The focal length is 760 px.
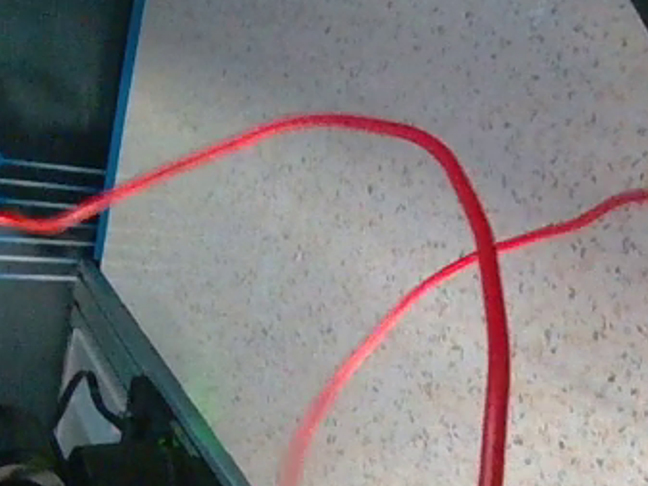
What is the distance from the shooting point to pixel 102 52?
28.30 inches

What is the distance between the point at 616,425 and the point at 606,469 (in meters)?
0.015

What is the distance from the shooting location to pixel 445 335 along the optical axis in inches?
11.99

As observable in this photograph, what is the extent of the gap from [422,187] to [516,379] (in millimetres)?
97

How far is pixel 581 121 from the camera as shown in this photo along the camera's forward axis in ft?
0.823

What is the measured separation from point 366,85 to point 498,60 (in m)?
0.091

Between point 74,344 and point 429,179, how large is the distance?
0.548 m

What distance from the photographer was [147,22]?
648 millimetres

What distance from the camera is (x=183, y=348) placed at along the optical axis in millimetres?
541

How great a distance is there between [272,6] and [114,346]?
340 millimetres

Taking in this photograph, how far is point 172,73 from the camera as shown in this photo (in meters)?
0.590

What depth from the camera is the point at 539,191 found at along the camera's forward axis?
265 millimetres

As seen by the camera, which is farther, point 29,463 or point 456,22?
point 29,463

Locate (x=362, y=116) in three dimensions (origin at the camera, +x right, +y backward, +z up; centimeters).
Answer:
(1.9, -36.5, 6.0)

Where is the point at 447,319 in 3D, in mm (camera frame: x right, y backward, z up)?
(50, -304, -31)

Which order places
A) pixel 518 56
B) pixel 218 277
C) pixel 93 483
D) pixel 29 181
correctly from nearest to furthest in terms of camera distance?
pixel 518 56 < pixel 93 483 < pixel 218 277 < pixel 29 181

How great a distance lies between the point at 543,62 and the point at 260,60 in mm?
231

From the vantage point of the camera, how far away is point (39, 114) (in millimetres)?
712

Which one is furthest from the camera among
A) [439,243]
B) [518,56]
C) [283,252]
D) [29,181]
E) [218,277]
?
[29,181]

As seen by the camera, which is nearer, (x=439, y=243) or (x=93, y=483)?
(x=439, y=243)

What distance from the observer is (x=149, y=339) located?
607 millimetres

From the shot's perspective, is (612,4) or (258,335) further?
(258,335)

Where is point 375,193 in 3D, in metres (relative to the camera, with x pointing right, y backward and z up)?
(0.025, -0.354, 0.023)
